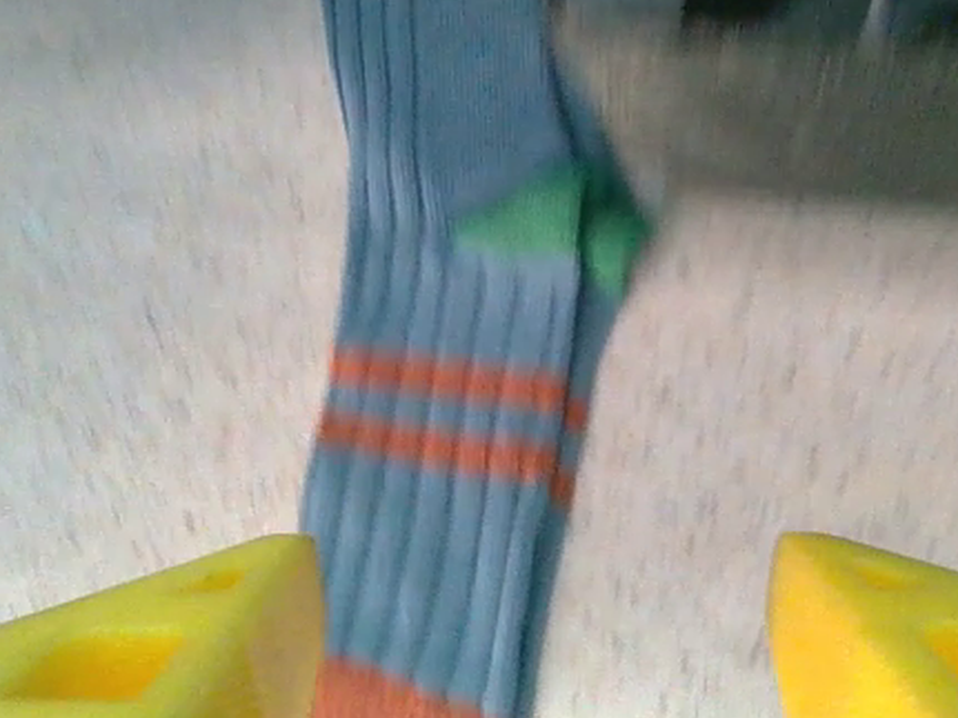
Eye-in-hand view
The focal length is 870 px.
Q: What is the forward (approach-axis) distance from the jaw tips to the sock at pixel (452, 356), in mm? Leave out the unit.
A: 148
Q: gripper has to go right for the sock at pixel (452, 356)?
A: No
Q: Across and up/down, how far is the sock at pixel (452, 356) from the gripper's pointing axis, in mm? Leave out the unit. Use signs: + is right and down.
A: [-25, 67]
